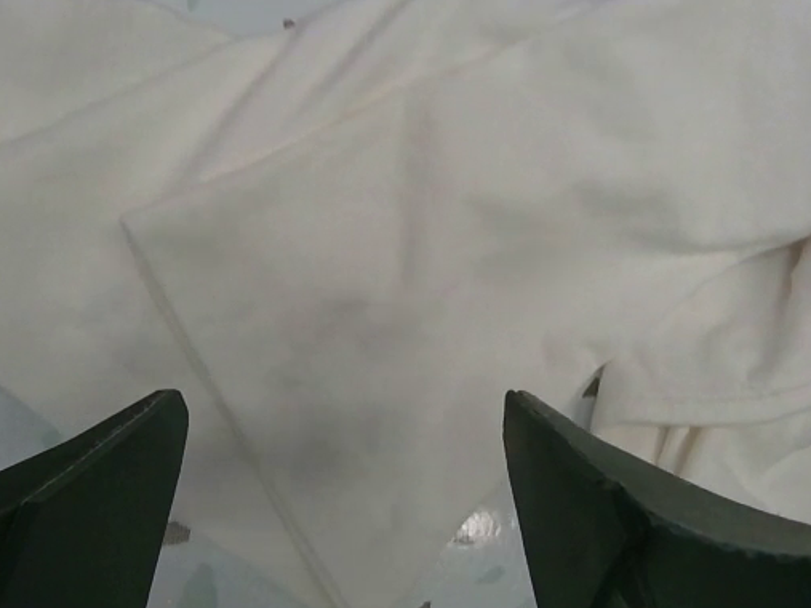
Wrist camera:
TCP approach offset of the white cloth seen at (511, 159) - 9.3 cm
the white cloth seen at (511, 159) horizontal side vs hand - Right
